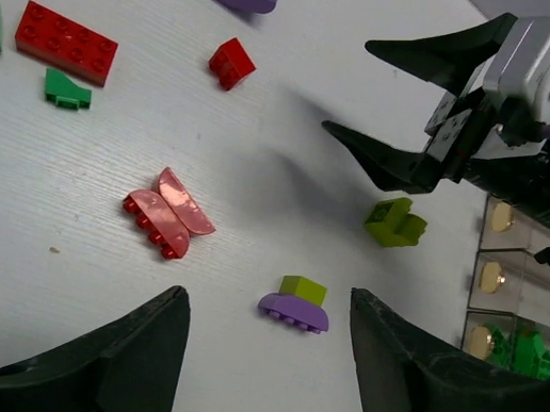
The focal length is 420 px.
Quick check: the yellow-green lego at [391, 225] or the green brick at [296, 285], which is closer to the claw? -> the green brick
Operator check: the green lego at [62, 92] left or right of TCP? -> left
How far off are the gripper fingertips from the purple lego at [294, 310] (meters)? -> 0.234 metres
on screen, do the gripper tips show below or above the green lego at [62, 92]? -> below
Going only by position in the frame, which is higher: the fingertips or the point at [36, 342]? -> the fingertips
